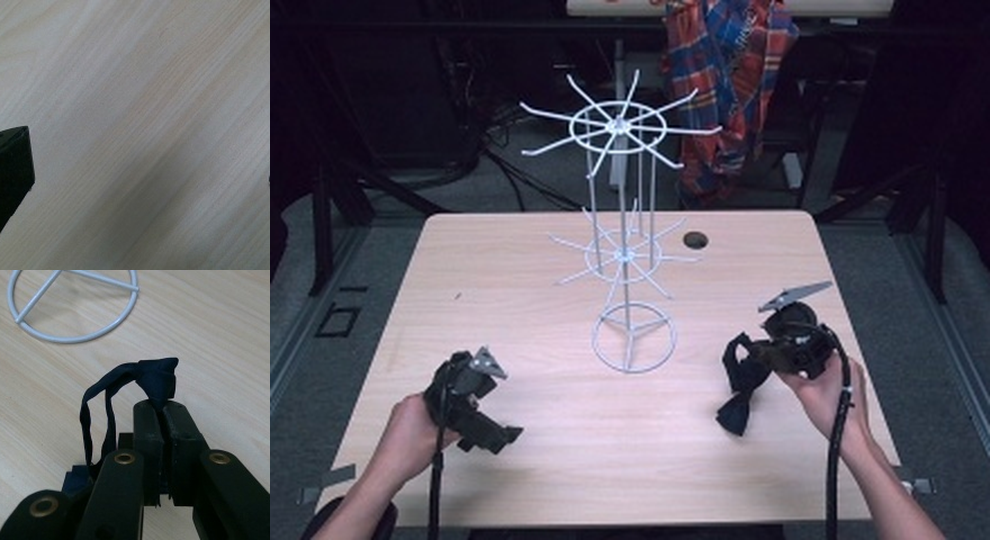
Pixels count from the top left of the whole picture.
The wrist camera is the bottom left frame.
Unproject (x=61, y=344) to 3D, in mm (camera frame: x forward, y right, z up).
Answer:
(237, -71, 58)

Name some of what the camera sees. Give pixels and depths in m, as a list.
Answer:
- fabric (159, 376): 0.104 m

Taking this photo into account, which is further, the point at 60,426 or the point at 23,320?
the point at 23,320

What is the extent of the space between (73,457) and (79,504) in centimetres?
14.6

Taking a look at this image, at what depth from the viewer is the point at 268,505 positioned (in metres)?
0.05

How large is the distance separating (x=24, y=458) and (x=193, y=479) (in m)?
0.17

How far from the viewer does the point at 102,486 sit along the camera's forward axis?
6.1 cm

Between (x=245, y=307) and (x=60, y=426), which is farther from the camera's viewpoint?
(x=245, y=307)

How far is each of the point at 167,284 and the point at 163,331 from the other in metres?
0.06

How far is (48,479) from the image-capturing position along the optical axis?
7.81 inches

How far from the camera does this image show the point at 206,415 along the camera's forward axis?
8.41 inches

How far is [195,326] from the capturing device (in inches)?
9.48

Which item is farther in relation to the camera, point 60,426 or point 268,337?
point 268,337

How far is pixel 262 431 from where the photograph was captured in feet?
0.69

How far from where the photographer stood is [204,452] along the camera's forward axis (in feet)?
0.25

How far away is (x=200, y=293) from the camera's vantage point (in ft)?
0.83

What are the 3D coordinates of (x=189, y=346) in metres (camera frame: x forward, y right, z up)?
(0.234, 0.052, 0.057)

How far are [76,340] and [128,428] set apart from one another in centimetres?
9.9
